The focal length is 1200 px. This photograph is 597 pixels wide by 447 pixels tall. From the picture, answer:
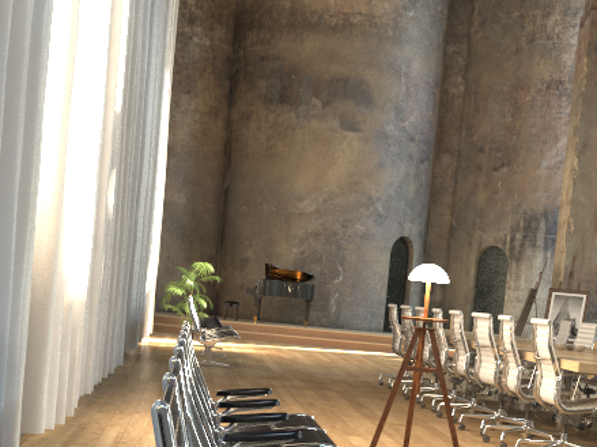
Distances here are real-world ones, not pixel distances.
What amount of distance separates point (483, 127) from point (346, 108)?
11.9 feet

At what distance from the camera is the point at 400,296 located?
28468mm

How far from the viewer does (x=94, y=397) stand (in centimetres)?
1012

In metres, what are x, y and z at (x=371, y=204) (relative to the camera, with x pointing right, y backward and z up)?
(1.69, -27.60, 0.41)

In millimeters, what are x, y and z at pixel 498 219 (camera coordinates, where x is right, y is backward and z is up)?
(4726, -28327, 89)

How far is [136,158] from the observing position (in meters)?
13.2

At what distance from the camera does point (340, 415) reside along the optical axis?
10482 mm

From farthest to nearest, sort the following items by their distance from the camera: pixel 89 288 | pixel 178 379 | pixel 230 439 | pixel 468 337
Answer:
1. pixel 468 337
2. pixel 89 288
3. pixel 230 439
4. pixel 178 379

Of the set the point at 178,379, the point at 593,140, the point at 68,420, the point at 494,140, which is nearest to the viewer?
the point at 178,379

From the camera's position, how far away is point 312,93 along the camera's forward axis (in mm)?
27598

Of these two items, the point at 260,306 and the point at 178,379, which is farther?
the point at 260,306

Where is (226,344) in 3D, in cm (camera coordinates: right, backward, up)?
(-131, -2176, -220)

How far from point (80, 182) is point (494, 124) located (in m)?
22.0

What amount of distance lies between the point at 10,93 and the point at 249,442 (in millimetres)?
1735

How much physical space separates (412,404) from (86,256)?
8.56ft

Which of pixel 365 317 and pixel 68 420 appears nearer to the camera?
pixel 68 420

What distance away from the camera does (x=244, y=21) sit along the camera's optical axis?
29.0m

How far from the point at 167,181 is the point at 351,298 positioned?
488 centimetres

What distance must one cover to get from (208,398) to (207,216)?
73.6 feet

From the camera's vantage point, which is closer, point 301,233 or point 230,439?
point 230,439

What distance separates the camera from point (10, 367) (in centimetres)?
534

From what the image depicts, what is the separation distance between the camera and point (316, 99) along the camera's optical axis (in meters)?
27.6

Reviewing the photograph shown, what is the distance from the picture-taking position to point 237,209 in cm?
2839
